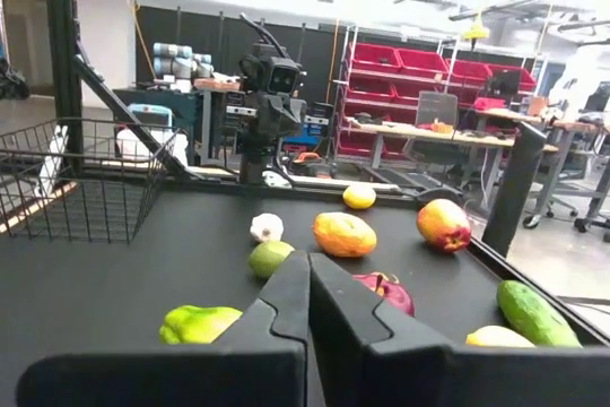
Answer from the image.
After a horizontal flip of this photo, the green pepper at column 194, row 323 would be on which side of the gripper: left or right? right
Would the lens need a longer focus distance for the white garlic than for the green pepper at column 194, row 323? yes
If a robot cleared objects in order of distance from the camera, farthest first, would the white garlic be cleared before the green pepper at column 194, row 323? yes
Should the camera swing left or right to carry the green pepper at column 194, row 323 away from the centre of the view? right
